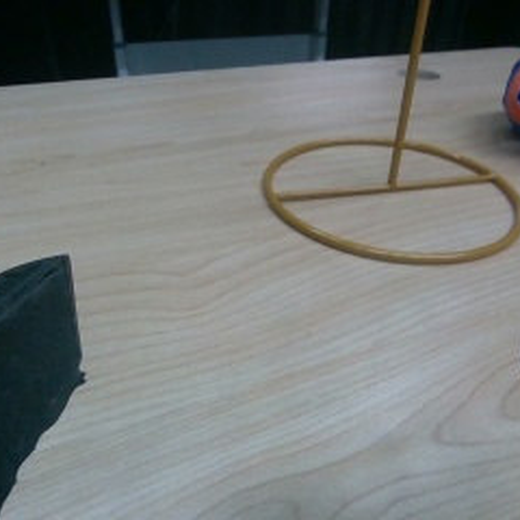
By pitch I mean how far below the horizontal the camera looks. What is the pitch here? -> 36 deg.
